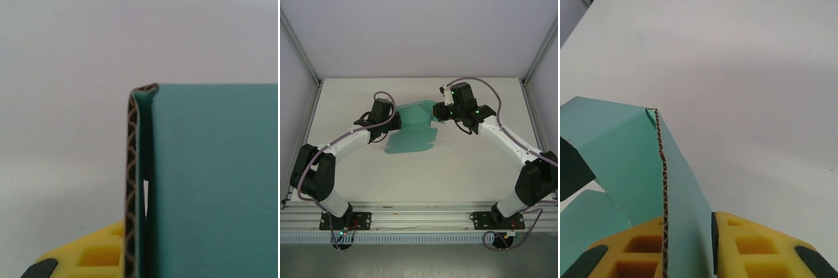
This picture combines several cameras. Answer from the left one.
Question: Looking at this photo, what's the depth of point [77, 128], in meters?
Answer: That's 0.213 m.

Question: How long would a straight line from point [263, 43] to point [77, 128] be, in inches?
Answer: I get 10.0 in.

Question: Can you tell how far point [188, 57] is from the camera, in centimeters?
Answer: Roughly 26.9 cm.

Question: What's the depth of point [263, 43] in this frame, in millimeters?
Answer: It's 317 mm away.

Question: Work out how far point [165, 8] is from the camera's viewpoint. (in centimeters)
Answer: The depth is 27.3 cm.

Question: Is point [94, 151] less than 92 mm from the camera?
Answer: no

